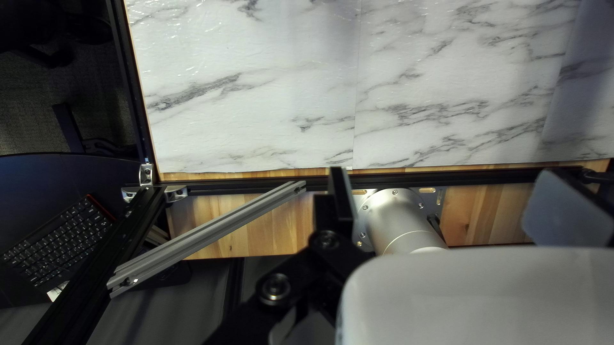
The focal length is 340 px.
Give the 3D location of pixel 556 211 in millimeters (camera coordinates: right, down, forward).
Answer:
(99, 15, 130)

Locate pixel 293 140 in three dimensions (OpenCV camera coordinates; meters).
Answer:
(-0.009, -0.050, 0.521)

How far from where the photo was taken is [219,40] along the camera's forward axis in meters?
0.455

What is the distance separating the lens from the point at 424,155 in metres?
0.550

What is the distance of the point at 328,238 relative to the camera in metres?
0.104

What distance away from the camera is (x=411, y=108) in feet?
1.686

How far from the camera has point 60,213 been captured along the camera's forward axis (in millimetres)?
740

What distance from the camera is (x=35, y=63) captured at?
123.5 cm

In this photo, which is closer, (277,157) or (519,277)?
(519,277)

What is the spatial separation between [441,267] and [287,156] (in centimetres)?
46.3

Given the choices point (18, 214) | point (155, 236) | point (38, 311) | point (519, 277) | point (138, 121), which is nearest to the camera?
point (519, 277)

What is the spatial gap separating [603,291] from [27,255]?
1.008 metres

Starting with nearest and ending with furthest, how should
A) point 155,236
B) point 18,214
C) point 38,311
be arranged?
point 155,236, point 18,214, point 38,311

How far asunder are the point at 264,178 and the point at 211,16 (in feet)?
0.801

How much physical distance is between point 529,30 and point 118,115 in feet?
4.486

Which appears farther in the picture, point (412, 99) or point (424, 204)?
point (424, 204)

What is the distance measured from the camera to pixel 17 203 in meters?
0.741

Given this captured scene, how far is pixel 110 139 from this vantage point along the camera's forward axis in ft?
4.568

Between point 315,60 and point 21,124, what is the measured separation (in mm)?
1406

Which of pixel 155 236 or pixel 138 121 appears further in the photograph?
pixel 155 236

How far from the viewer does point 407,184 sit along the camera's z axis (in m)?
0.558

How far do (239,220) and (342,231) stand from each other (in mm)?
357

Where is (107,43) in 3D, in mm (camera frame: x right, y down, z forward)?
(-702, -477, 1236)
